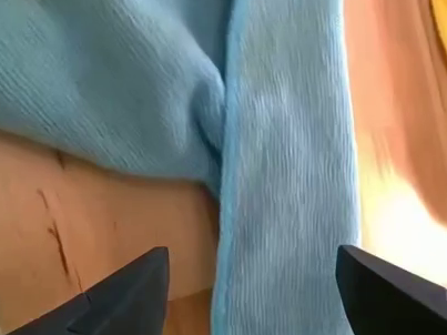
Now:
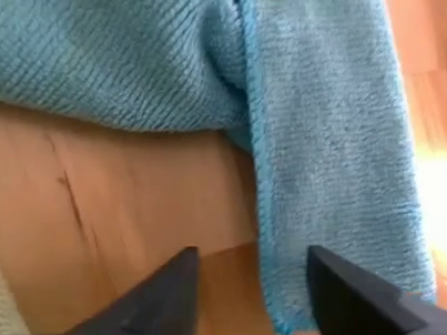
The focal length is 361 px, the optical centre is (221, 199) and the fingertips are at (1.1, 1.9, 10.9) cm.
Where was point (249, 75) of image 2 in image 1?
[225, 142]
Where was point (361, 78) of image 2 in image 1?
[320, 156]
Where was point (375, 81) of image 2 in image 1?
[332, 160]
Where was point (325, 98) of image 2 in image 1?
[287, 169]
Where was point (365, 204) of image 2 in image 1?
[309, 266]
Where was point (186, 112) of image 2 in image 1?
[170, 164]
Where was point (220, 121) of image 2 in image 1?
[197, 176]
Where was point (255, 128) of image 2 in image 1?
[224, 187]
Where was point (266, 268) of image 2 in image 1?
[217, 311]
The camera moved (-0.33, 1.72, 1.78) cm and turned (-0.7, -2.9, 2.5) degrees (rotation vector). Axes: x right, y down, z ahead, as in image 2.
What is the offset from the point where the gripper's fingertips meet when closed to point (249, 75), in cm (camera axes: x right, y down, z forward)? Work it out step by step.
In image 1: (225, 142)
Lens distortion: small
Corrected for the turn = (225, 142) rotated by (0.7, 2.9, -2.5) degrees = (241, 137)
Disparity in y = 137 − 75 = 62 px
Pixels from centre = 137 − 199 = -62 px
Depth = (focal length × move down − pixels from centre × move ahead) / disparity = (361 × 1.72 − (-62) × 1.78) / 62 = (620.92 − (-110.36)) / 62 = 731.28 / 62 = 11.8 cm
Right of the camera = (x − centre x) × depth / focal length = (249 − 221) × 11.8 / 361 = 0.9 cm
Down from the camera = (y − centre y) × depth / focal length = (75 − 199) × 11.8 / 361 = -4.1 cm
From the fingertips = (right, down, depth) − fingertips = (0.9, -4.1, 11.8) − (1.1, 1.9, 10.9) = (-0.2, -6.0, 0.9) cm
Would closing now pinch that exact spot? no
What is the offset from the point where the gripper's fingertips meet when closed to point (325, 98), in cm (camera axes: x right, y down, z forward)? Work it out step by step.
In image 1: (287, 169)
Lens distortion: small
Corrected for the turn = (287, 169) rotated by (0.7, 2.9, -2.5) degrees = (305, 161)
Disparity in y = 161 − 98 = 63 px
Pixels from centre = 161 − 199 = -38 px
Depth = (focal length × move down − pixels from centre × move ahead) / disparity = (361 × 1.72 − (-38) × 1.78) / 63 = (620.92 − (-67.64)) / 63 = 688.56 / 63 = 10.9 cm
Right of the camera = (x − centre x) × depth / focal length = (325 − 221) × 10.9 / 361 = 3.1 cm
Down from the camera = (y − centre y) × depth / focal length = (98 − 199) × 10.9 / 361 = -3.0 cm
From the fingertips = (right, down, depth) − fingertips = (3.1, -3.0, 10.9) − (1.1, 1.9, 10.9) = (2.0, -4.9, 0.0) cm
Would closing now pinch that exact spot? no
